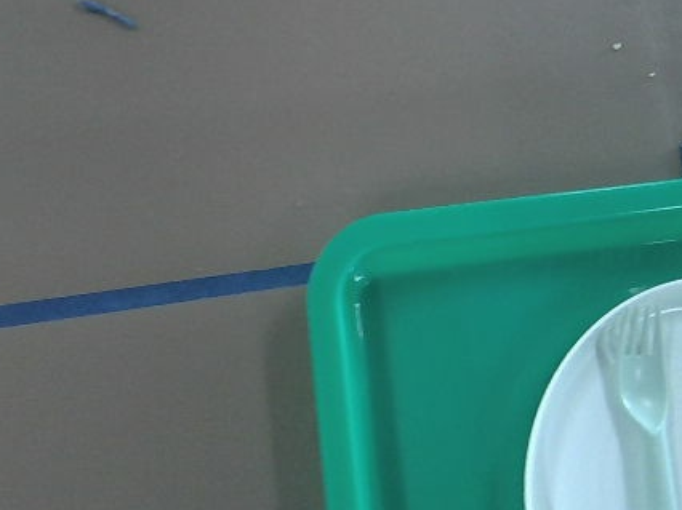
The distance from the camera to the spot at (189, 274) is 358 mm.
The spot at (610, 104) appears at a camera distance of 385 mm.
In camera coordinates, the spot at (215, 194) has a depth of 364 mm.
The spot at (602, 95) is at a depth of 386 mm.
